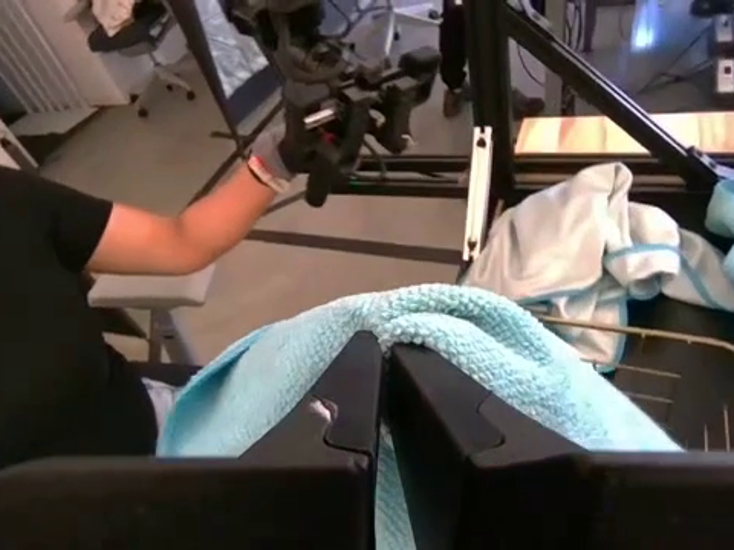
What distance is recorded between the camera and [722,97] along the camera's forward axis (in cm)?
167.6

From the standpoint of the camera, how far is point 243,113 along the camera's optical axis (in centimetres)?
285.4

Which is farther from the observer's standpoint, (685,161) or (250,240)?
(250,240)

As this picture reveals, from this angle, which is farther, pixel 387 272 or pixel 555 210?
pixel 387 272

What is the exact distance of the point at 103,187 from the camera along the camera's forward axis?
291.0 cm

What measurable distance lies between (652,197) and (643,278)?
168 mm

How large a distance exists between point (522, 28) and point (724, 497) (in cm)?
53.2

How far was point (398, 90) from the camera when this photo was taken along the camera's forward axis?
498 millimetres

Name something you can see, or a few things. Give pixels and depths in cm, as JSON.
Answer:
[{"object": "turquoise towel", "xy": [447, 324], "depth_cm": 10.1}]

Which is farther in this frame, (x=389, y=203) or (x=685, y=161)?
(x=389, y=203)

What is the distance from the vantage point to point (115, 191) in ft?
9.251

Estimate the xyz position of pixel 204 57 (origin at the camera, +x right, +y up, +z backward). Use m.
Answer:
(-0.867, 1.159, -2.592)

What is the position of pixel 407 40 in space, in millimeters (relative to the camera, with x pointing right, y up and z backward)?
(251, 1475, -3139)

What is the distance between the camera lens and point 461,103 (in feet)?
7.848

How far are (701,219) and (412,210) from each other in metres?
1.478

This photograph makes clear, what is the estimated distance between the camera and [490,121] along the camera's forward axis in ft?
1.851

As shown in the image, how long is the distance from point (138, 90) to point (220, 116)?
3.198ft

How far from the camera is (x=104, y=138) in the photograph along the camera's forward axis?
345.1 centimetres
